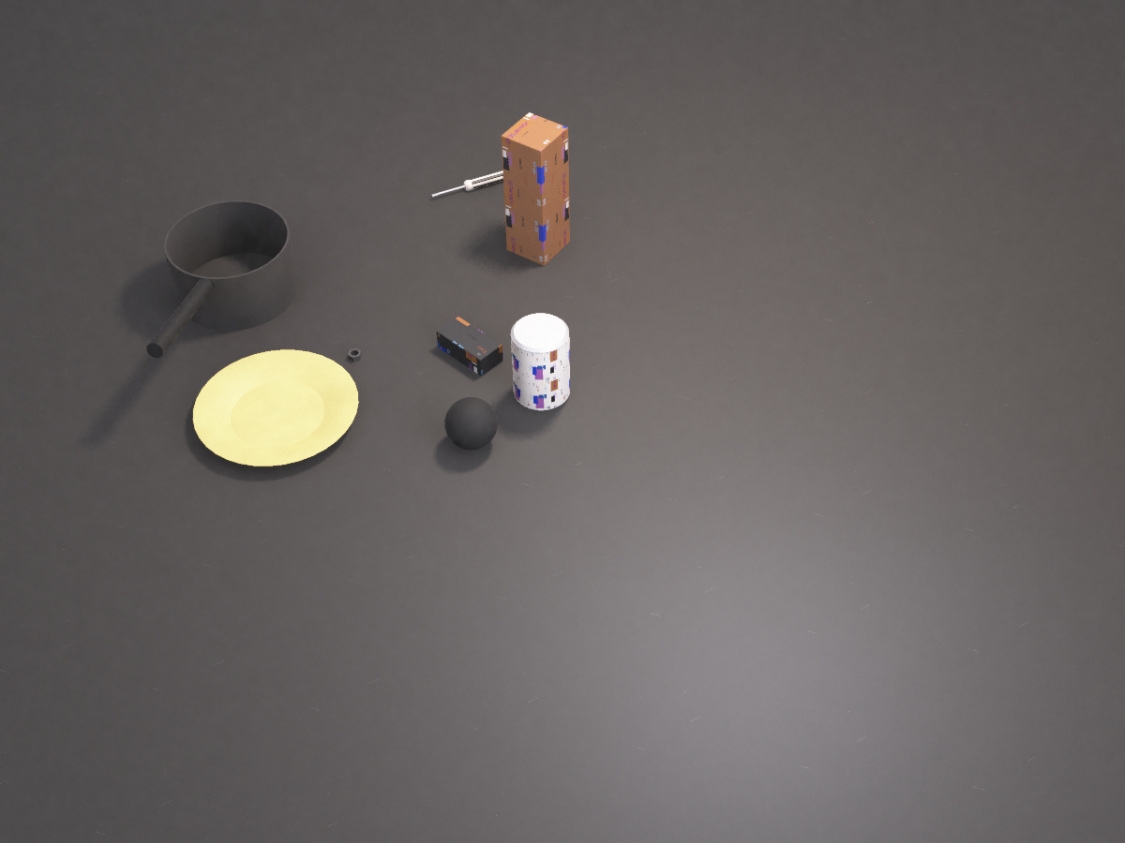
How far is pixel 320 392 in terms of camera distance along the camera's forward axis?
204.8 centimetres

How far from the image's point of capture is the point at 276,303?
2146 millimetres

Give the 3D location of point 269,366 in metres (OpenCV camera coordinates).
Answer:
(-0.389, -0.073, 2.074)

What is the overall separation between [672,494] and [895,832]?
508mm

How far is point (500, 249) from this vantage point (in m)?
2.257

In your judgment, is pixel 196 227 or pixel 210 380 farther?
pixel 196 227

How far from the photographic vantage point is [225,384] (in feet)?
6.726

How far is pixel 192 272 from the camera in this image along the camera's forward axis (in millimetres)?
2224

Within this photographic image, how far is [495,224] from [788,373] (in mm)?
512

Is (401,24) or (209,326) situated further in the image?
(401,24)

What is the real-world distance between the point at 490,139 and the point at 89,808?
4.063ft

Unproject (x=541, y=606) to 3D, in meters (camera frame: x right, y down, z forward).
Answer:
(-0.024, 0.213, 1.803)

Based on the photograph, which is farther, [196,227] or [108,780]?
[196,227]

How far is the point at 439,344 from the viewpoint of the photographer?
2104 mm

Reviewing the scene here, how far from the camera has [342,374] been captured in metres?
2.055

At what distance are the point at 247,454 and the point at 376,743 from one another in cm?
45.9

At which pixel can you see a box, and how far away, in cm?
(470, 346), 206.9 cm

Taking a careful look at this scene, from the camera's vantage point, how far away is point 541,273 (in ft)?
7.274

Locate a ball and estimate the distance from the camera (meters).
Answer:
(471, 423), 1.931 meters
